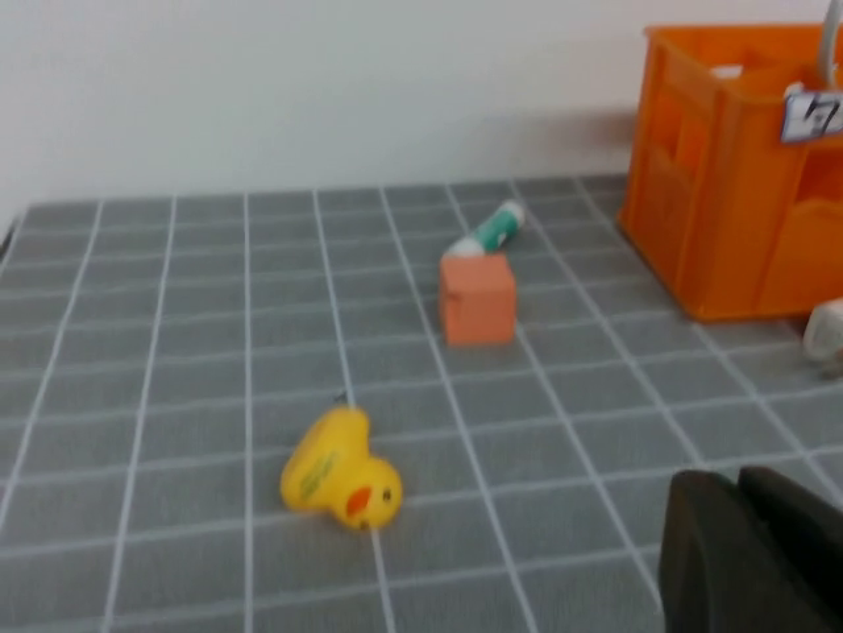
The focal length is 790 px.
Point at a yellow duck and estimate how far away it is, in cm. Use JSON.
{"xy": [332, 474], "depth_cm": 31.2}
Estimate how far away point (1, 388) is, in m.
0.406
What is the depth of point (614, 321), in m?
0.452
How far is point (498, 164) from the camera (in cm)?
62.3
